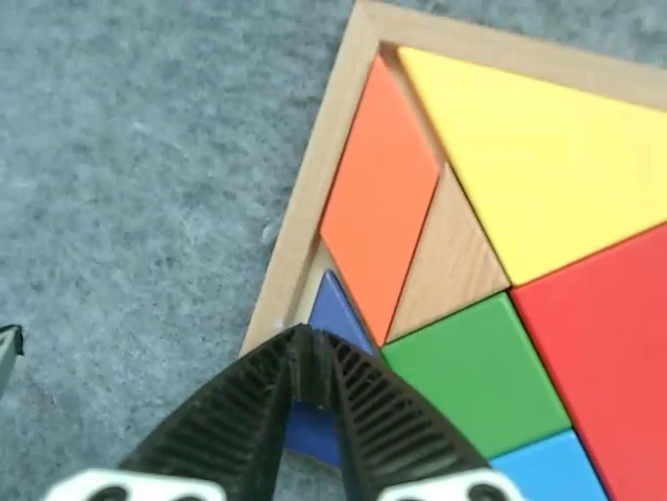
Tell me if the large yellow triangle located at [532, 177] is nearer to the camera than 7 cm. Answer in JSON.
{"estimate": false}
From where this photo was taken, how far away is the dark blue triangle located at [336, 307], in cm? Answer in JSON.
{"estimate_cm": 13}
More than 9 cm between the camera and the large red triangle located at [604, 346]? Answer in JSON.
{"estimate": true}
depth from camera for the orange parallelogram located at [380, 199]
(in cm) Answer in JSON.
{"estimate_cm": 12}
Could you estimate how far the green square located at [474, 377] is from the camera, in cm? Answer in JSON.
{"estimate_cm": 12}
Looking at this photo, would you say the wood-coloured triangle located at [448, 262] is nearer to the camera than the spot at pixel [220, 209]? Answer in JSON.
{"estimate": true}
